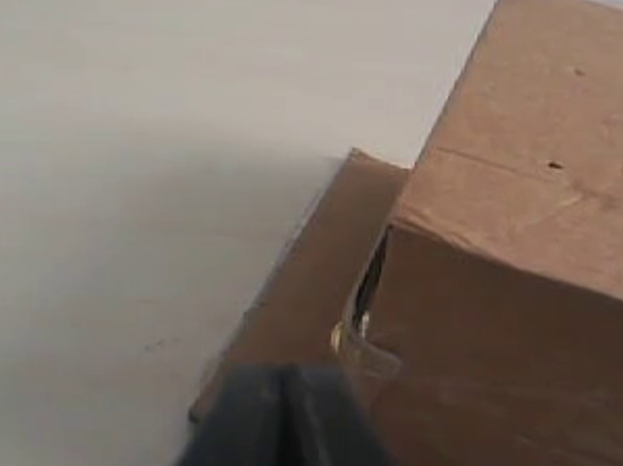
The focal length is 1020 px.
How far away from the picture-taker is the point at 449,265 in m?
0.282

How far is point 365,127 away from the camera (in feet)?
1.746

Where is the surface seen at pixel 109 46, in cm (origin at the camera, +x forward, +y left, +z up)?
(56.6, 11.3, 10.4)

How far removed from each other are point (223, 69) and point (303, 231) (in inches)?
5.95

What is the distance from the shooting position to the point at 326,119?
53.3 centimetres

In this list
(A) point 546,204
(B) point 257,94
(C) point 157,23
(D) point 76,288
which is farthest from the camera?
(C) point 157,23

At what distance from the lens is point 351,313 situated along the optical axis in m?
0.311

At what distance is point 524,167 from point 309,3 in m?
0.360

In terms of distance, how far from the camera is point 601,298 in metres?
0.271

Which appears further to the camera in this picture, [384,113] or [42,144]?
[384,113]

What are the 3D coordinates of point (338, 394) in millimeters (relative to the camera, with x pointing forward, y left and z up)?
(110, -3, -17)

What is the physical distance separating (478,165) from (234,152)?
205 mm

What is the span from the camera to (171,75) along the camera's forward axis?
0.550 meters

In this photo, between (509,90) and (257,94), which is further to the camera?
(257,94)

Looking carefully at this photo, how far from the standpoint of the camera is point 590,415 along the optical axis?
29.0 centimetres

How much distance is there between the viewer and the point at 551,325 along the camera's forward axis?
0.280m

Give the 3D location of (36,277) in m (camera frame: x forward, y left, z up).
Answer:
(0.408, 0.110, -0.018)

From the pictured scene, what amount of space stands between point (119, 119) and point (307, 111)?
0.099 metres

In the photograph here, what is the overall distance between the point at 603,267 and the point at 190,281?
188mm

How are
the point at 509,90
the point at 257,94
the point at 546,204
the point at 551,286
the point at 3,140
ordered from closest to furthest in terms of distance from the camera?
the point at 551,286, the point at 546,204, the point at 509,90, the point at 3,140, the point at 257,94

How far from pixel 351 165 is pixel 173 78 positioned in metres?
0.119

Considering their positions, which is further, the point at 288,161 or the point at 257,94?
the point at 257,94

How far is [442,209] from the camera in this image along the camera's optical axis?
29.2cm
